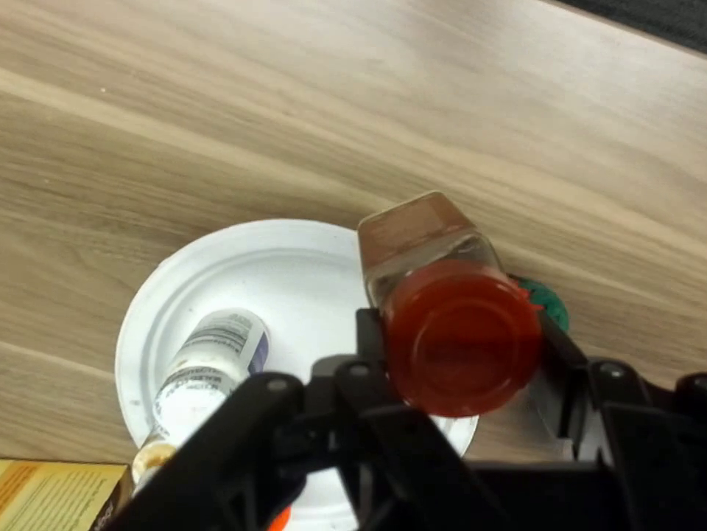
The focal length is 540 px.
Q: Distance, the red-capped spice jar at pixel x=459, y=312 to the white plate at pixel x=275, y=268?
A: 18.4 cm
Q: Ignore everything else; how wide is the red-capped spice jar at pixel x=459, y=312?
A: 3.8 cm
Q: From the camera's point of view, is the red-capped spice jar at pixel x=459, y=312 or the white plate at pixel x=275, y=268 farther away?
A: The white plate
